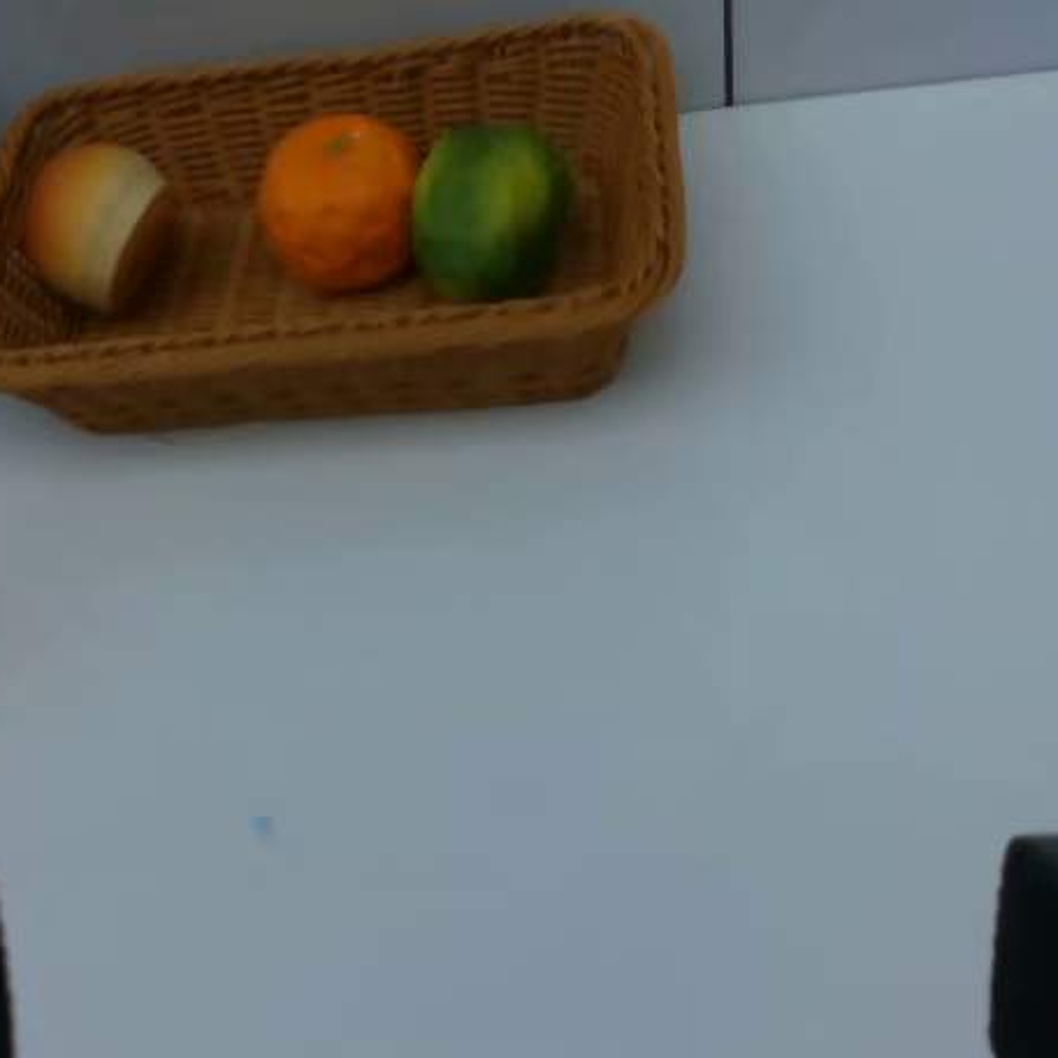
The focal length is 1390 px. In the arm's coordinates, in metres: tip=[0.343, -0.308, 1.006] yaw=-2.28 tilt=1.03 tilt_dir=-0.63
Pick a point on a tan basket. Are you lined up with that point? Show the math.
Tan basket: pixel (314, 372)
Where the gripper would land, going straight down: below the picture
Gap right in the picture ~ -0.094 m
Gap up in the picture ~ 0.341 m
Picture right, in the arm's axes = (cos(yaw), sin(yaw)) = (cos(-2.28), sin(-2.28)) = (-0.651, -0.759)
Picture up, in the arm's axes = (-sin(yaw), cos(yaw)) = (0.759, -0.651)
Move = gap right * picture right + gap up * picture up = -0.094 * (-0.651, -0.759) + 0.341 * (0.759, -0.651) = (0.320, -0.151) m
Goal = tip + move = (0.343, -0.308) + (0.320, -0.151) = (0.663, -0.459) m
Distance to move = sqrt(0.320**2 + (-0.151)**2) = 0.354 m
Lined up (within 0.02 m)? 0.354 >= 0.02, so no
